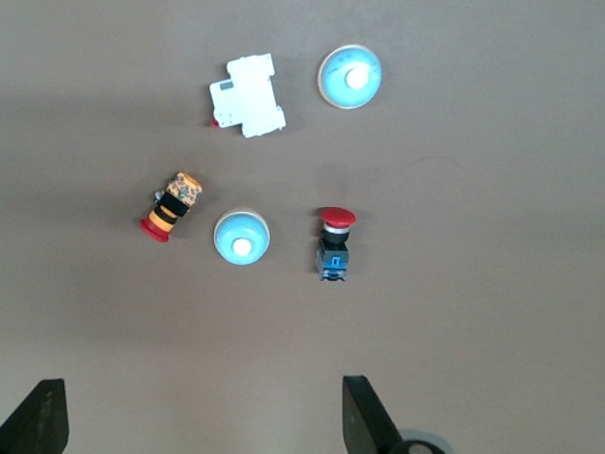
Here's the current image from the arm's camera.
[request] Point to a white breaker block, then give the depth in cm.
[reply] column 247, row 96, 46.8 cm
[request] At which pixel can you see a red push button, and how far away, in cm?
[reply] column 334, row 242, 51.8 cm
